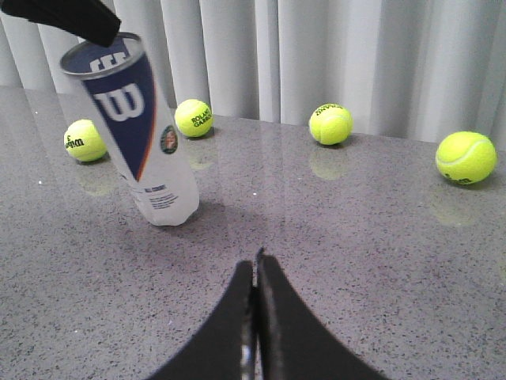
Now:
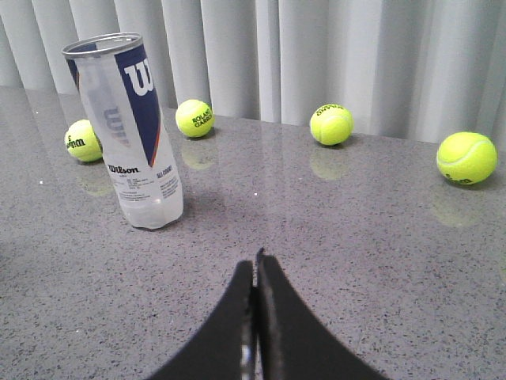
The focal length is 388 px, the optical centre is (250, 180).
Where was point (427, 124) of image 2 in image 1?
[426, 124]
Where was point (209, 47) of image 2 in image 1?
[209, 47]
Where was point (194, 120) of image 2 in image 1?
[194, 120]
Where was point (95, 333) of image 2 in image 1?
[93, 333]
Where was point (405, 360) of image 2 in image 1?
[404, 360]
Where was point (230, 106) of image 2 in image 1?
[229, 106]
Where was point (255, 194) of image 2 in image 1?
[254, 194]
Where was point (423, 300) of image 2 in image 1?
[422, 300]
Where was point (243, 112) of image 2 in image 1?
[243, 112]
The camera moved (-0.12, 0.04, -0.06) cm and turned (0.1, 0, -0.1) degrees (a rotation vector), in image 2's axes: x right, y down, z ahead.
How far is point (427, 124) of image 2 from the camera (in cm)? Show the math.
Match in image 1: (426, 124)
Lens distortion: small
Corrected for the turn = (426, 124) rotated by (-0.1, 0, 0.1) degrees = (426, 125)
Disparity in x = 426 - 427 = -1 px, too small to triangulate
Depth by eye ~ 64.9 cm
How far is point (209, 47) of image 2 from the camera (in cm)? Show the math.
Match in image 1: (209, 47)
Lens distortion: small
Corrected for the turn = (209, 47) rotated by (-0.1, 0, 0.1) degrees = (209, 48)
Disparity in y = 48 - 47 = 1 px, too small to triangulate
Depth by eye ~ 76.9 cm
